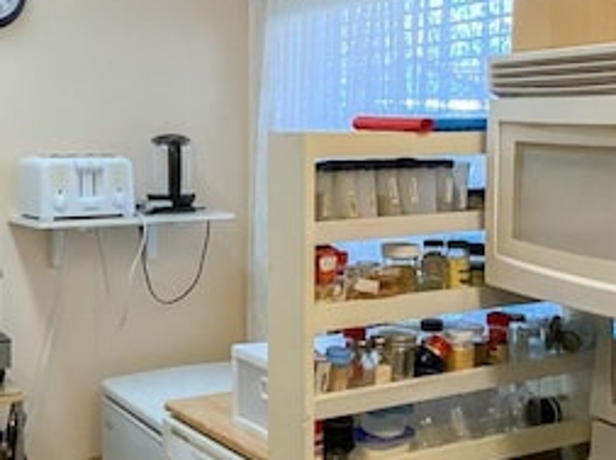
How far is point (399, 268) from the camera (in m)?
1.831
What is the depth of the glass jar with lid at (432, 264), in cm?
186.9
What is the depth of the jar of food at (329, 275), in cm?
171.8
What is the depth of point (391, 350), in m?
1.812
